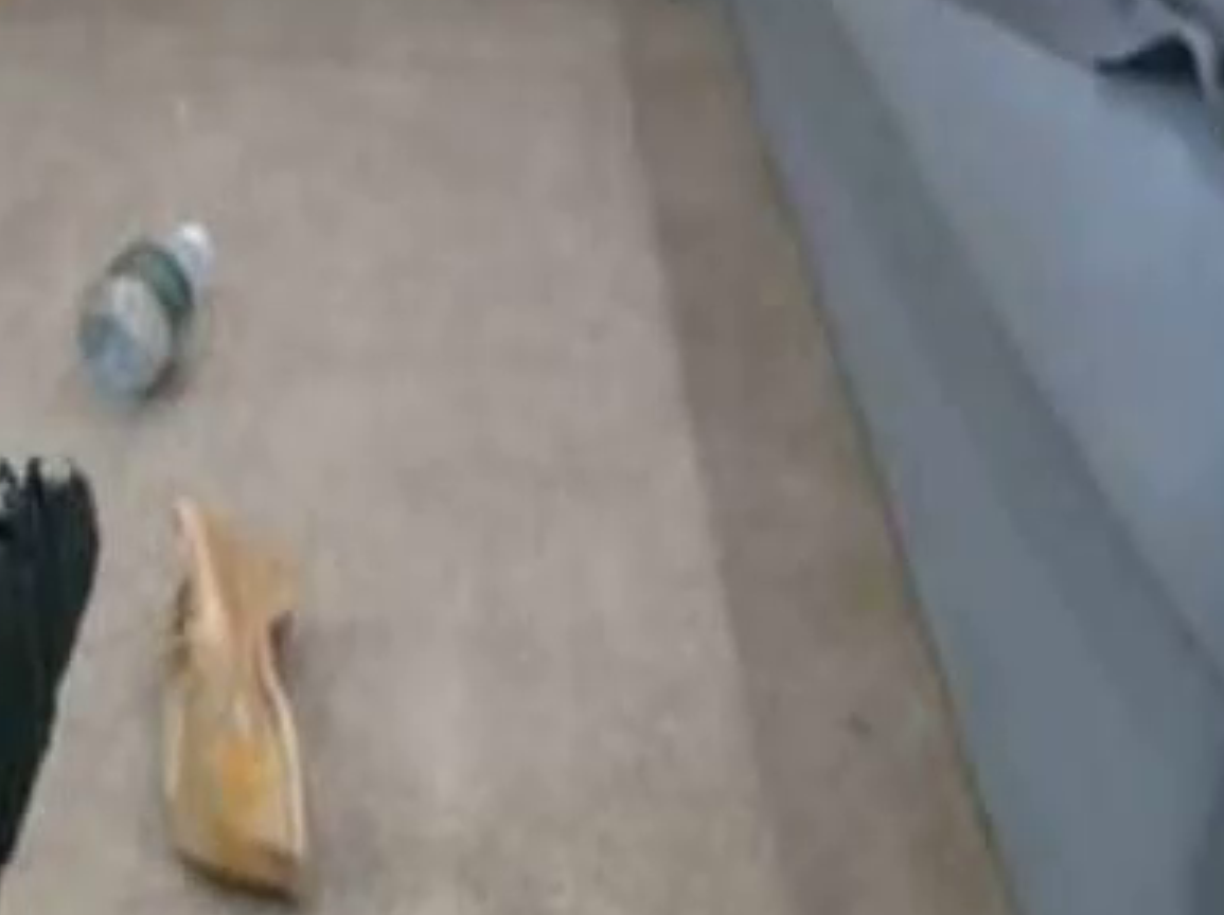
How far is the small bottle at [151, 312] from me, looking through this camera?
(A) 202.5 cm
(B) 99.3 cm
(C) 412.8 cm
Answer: (B)
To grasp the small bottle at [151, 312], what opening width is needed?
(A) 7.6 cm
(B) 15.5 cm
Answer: (A)
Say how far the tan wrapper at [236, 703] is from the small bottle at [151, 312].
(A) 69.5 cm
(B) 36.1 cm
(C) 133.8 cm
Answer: (B)
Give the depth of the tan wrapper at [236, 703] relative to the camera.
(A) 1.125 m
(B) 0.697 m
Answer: (B)
